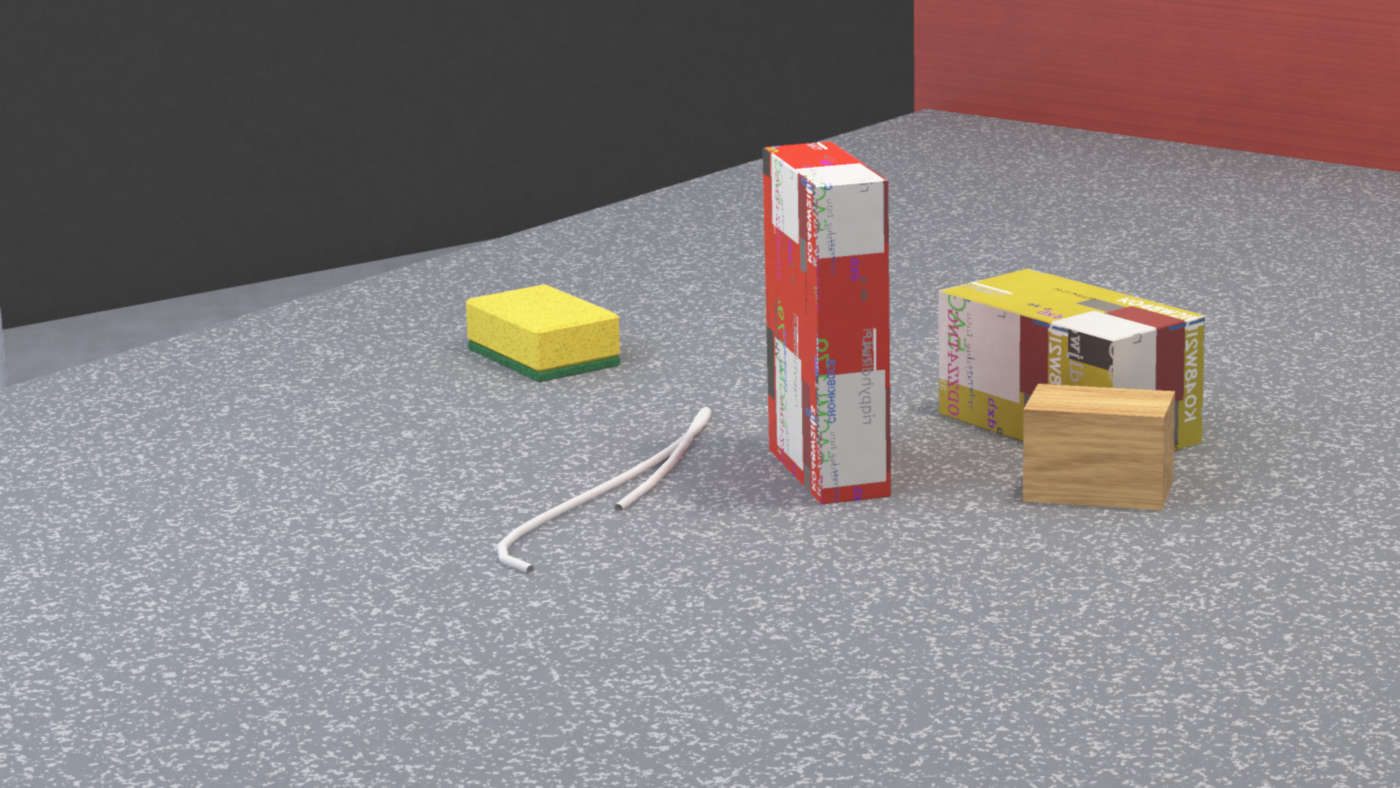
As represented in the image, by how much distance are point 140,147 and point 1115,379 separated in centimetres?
351.5

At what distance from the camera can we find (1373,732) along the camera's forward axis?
1.253 metres

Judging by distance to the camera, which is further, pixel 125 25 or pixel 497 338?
pixel 125 25

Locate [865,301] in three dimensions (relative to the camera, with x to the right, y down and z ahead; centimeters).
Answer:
(8.4, -4.7, 152.1)

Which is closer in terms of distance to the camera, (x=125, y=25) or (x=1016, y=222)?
(x=1016, y=222)

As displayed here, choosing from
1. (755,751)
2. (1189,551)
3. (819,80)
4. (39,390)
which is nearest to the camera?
(755,751)

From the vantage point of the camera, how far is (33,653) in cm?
138.0

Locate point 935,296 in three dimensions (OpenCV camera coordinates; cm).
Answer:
(15.2, -6.3, 192.6)

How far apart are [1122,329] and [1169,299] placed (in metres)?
0.333

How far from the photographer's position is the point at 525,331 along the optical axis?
1.769m

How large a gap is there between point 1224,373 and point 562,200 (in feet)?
12.035

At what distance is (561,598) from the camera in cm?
142.9

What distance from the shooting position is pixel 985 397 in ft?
5.424

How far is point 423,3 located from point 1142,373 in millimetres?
3654

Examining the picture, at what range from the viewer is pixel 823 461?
153.9cm

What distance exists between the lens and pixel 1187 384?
1607mm

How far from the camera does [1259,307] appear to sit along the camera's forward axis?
1881mm
